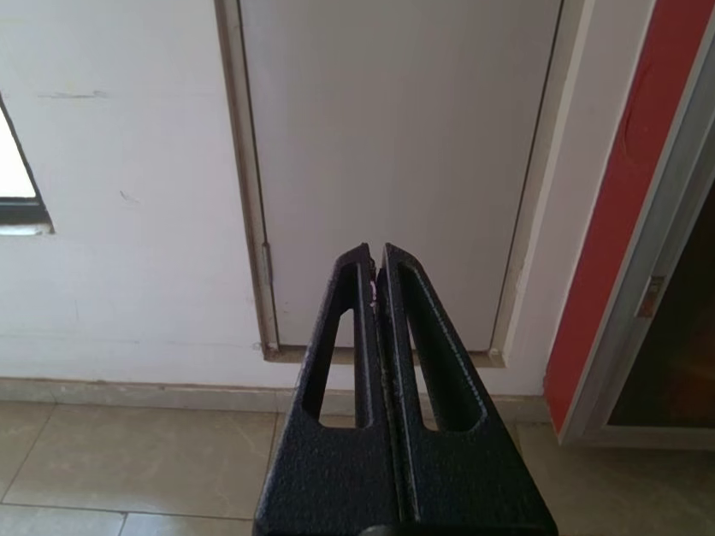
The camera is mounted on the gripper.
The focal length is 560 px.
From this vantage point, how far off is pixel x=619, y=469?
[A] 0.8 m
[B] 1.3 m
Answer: [B]
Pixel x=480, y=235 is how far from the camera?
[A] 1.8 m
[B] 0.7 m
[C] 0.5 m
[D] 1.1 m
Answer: [D]
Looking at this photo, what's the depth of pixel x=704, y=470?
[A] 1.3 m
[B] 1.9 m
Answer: [A]
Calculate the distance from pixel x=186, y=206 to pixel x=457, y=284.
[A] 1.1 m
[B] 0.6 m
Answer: [B]
